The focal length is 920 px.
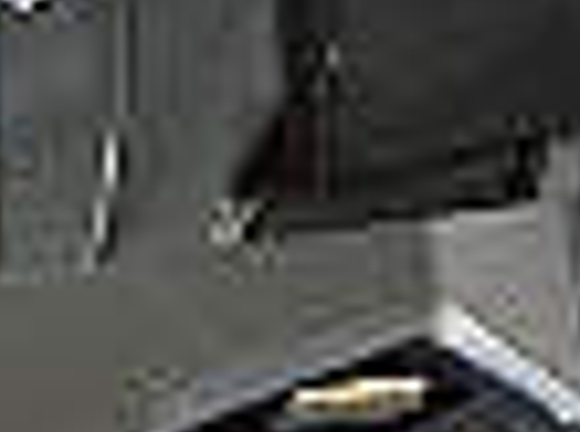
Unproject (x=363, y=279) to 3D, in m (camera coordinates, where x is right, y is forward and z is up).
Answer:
(0.018, 0.228, -0.015)

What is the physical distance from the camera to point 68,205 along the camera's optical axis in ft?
1.929

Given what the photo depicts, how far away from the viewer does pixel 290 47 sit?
51.7 centimetres

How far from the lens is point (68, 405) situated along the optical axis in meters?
0.153

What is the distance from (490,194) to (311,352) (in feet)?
0.517

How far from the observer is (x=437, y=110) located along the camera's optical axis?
1.576 ft

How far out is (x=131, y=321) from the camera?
0.166 meters

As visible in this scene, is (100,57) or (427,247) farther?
(100,57)

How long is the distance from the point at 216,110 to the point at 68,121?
111 mm

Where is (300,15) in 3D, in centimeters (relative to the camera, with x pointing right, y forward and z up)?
(0.6, 52.6, 11.4)

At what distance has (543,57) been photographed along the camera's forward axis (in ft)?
1.479

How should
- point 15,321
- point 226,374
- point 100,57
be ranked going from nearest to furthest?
point 15,321
point 226,374
point 100,57

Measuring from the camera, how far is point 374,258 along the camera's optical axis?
23.2 centimetres

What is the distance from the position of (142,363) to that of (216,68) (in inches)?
15.14

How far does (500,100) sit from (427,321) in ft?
0.773

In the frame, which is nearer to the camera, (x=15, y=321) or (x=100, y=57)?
(x=15, y=321)

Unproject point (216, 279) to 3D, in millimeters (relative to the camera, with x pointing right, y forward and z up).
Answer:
(-13, 185, -12)

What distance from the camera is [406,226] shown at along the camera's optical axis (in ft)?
0.824

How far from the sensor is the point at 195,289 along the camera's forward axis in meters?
0.179

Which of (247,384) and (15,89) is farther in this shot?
(15,89)

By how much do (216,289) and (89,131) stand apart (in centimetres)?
41.8

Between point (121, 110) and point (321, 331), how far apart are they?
382 millimetres

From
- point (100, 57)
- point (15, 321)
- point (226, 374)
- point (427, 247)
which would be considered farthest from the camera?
point (100, 57)
